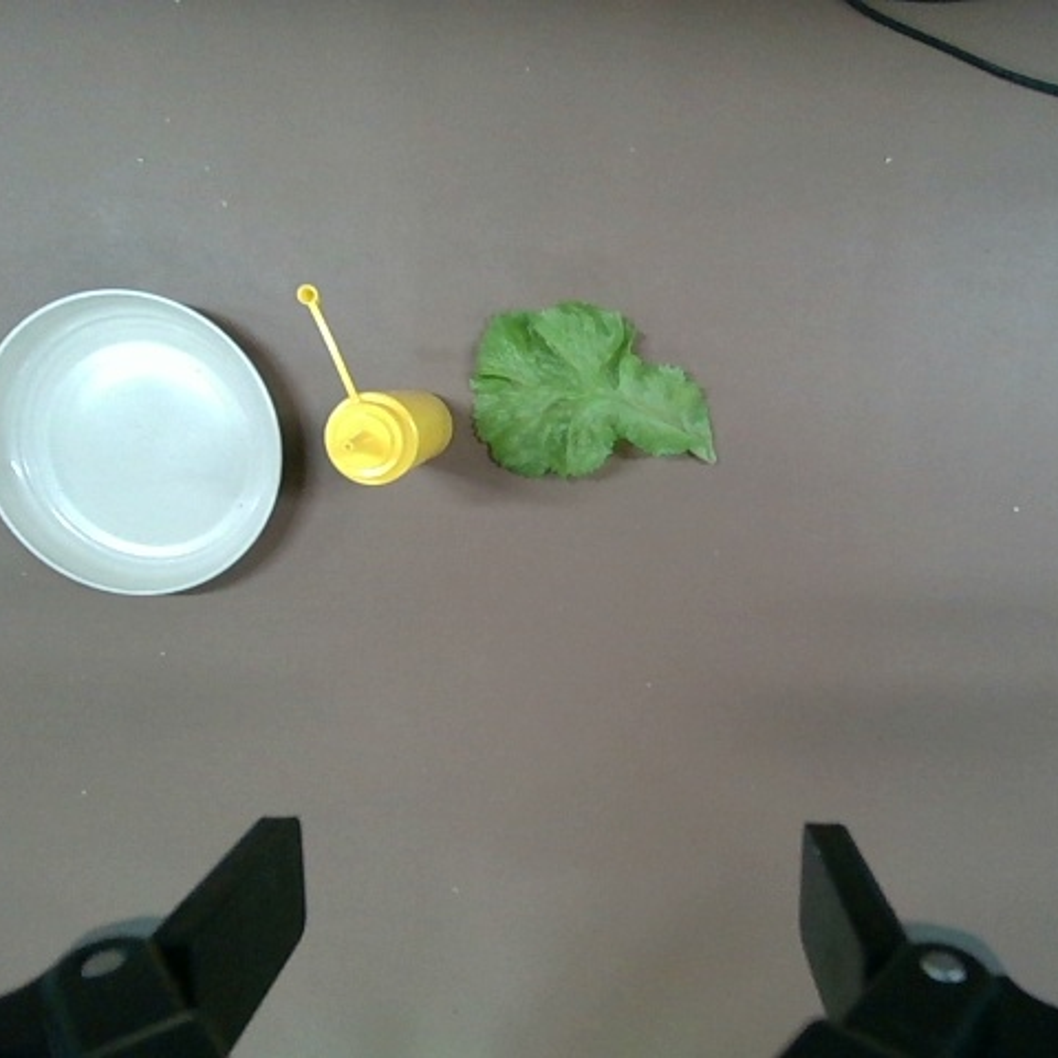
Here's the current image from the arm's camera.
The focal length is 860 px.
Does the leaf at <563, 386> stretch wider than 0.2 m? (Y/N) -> N
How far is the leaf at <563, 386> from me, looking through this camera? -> About 563 mm from the camera.
